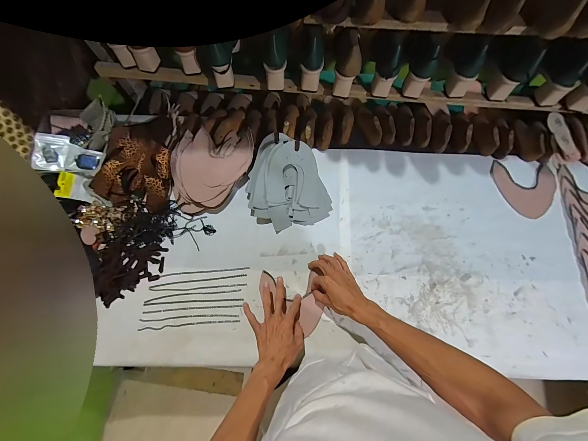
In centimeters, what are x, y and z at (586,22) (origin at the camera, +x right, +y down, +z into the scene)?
(53.7, -36.5, 46.7)

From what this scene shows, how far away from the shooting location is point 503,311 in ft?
2.034

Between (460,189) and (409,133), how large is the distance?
8.37 inches

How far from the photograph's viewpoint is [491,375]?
33.2 centimetres

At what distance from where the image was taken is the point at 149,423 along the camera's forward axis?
126.0 cm

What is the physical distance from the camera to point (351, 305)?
509mm

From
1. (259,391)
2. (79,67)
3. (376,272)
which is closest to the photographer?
(259,391)

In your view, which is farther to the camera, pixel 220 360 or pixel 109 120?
pixel 109 120

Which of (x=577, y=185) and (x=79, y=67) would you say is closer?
(x=577, y=185)

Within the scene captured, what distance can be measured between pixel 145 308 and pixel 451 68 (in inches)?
38.85

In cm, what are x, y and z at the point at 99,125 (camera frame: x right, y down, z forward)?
(-54.9, -26.9, 71.6)

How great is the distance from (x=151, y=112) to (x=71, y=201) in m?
0.368

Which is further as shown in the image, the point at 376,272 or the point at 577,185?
the point at 577,185

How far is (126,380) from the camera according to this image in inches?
49.79

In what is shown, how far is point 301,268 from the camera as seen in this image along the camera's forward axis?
64.8cm

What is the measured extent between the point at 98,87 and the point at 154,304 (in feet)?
2.814

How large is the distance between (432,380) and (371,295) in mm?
251

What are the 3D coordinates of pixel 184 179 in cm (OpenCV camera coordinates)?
(-29.3, -10.9, 67.9)

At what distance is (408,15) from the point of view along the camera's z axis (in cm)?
48.1

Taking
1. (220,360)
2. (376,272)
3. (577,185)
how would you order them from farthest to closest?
(577,185)
(376,272)
(220,360)

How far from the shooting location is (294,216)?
0.673 metres

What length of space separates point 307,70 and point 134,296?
701 mm

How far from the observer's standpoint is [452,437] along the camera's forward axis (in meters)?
0.234
